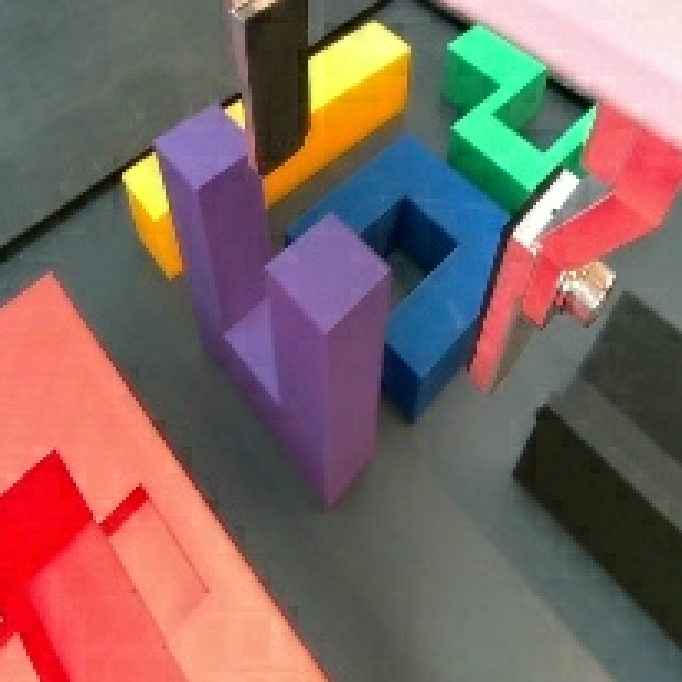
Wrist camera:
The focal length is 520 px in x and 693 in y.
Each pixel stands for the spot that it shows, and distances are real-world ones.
What is the Euclidean distance between pixel (438, 84) and pixel (511, 170)?
Just about 121 mm.
Compute the depth of pixel (511, 170) in camera coordinates.
I'd estimate 309 mm.
What depth would a depth sensor at the camera report for pixel (547, 144)?
It's roughly 369 mm from the lens.
How far apart, point to point, are pixel (455, 64) and pixel (547, 144)?
79 mm or so.
Please tell me the depth of pixel (438, 84) as seen from the camera.
About 402 mm from the camera.
What's the distance from my viewpoint to pixel (657, 342)?
249 mm.
